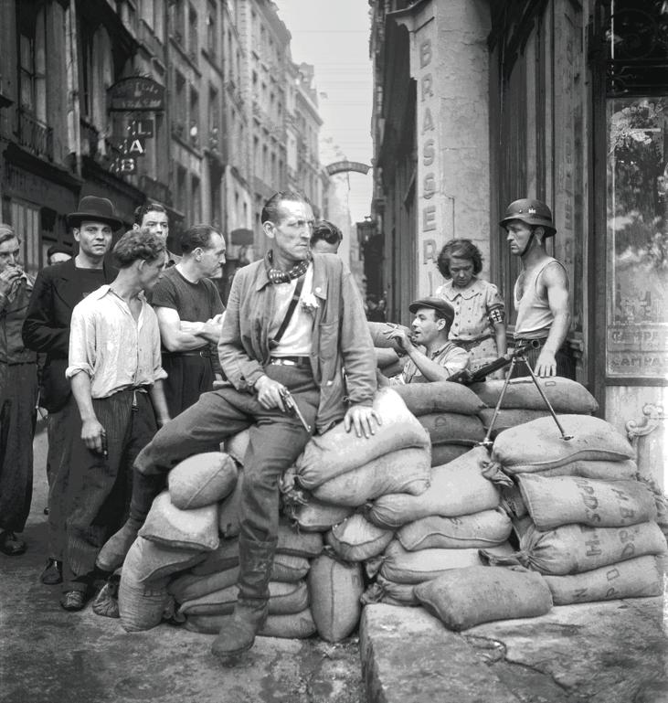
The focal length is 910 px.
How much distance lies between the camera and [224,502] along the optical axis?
4.05 m

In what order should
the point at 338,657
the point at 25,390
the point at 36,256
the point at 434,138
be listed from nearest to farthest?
the point at 338,657
the point at 25,390
the point at 434,138
the point at 36,256

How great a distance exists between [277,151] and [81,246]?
29.6 metres

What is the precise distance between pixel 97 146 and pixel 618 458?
16636 millimetres

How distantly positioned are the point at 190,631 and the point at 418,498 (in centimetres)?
124

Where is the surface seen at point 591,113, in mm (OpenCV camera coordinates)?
(1673, -1542, 5898)

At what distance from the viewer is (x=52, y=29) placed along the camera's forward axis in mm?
16641

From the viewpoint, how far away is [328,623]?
4.11 m

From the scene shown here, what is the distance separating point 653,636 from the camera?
369 cm

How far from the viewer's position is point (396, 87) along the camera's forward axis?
15617mm

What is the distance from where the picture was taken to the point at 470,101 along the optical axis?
10141 mm

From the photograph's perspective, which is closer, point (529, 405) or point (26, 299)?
point (529, 405)

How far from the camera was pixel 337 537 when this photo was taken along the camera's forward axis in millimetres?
4070

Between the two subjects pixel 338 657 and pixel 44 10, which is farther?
pixel 44 10

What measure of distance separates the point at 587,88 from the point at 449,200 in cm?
415

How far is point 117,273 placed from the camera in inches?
211

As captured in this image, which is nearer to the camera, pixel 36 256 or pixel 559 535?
pixel 559 535

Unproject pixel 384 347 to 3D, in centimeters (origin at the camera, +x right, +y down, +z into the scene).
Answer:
(27, -2, 489)

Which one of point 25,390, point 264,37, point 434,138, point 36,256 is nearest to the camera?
point 25,390

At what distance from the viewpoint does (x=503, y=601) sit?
3785 millimetres

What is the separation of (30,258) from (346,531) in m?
12.0

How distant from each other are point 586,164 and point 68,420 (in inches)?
143

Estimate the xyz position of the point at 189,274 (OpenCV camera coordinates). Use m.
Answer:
(-0.85, -0.45, 5.37)
